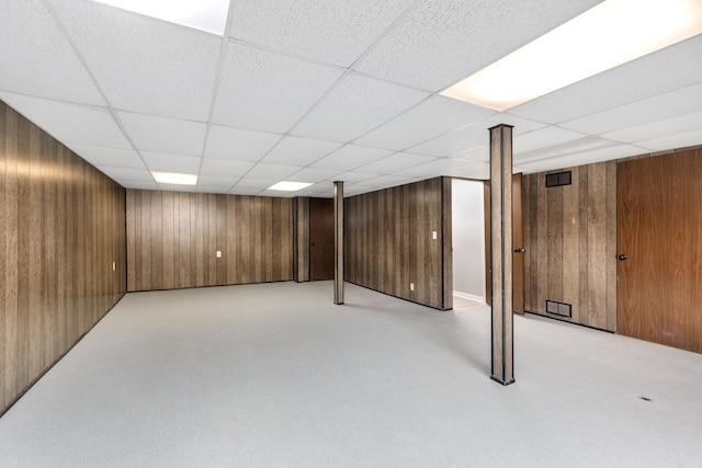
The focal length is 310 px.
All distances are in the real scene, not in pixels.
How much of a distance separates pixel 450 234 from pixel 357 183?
6.27 ft

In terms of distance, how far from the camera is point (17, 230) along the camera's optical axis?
2.37 meters

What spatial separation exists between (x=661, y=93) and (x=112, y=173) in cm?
636

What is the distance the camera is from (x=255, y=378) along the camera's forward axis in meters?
2.73

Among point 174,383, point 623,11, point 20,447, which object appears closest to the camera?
point 623,11

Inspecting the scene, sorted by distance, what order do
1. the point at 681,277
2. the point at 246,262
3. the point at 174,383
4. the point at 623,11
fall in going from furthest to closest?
1. the point at 246,262
2. the point at 681,277
3. the point at 174,383
4. the point at 623,11

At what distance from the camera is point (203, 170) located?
14.9ft

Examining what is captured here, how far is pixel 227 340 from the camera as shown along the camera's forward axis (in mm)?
3680

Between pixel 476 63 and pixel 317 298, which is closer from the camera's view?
pixel 476 63

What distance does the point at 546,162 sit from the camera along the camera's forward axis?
161 inches

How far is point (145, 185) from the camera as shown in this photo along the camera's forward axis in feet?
20.0

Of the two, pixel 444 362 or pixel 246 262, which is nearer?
pixel 444 362

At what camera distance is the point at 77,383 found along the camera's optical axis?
265 centimetres

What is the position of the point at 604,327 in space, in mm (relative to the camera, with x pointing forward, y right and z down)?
(4074, 3324, 1221)

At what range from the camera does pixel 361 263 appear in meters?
7.40

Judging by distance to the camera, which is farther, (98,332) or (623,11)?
(98,332)

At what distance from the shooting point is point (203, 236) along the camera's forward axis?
7.19 m

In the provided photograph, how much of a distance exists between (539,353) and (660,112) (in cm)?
241

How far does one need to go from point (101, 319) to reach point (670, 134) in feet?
23.4

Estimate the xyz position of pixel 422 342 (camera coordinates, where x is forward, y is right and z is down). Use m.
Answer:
(3.63, 0.84, 1.27)

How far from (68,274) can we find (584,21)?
15.4ft

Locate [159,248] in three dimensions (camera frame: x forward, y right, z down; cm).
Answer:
(677, -417, 31)

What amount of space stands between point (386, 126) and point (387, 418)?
2.25 metres
